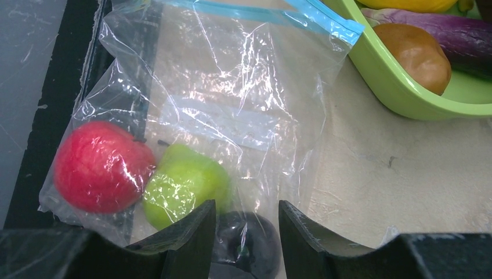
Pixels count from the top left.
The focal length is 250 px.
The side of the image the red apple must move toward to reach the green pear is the right.
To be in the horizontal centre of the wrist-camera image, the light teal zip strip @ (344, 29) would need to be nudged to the left.
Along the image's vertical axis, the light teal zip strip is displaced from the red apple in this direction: up.
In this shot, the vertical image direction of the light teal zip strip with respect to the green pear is up.
